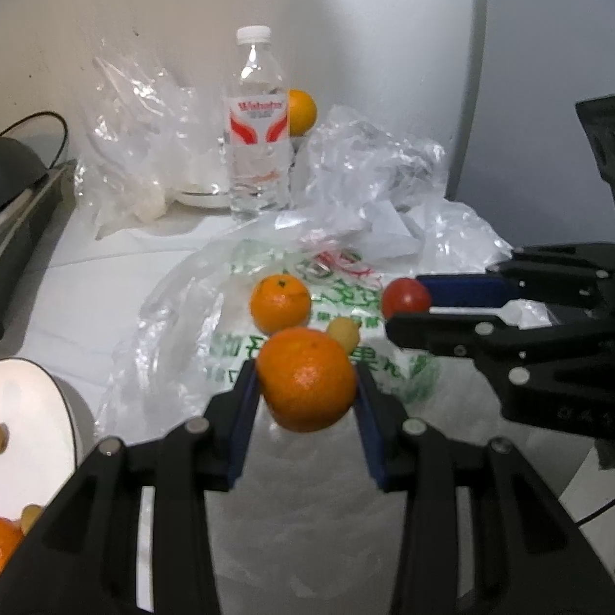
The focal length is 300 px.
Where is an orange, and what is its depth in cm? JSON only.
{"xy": [304, 369], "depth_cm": 9.8}
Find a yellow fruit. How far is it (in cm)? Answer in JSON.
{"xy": [301, 105], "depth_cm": 44.0}
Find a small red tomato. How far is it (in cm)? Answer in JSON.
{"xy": [404, 294], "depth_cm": 13.9}
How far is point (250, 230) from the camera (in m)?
0.225
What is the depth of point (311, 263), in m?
0.247
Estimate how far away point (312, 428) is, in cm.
9.8
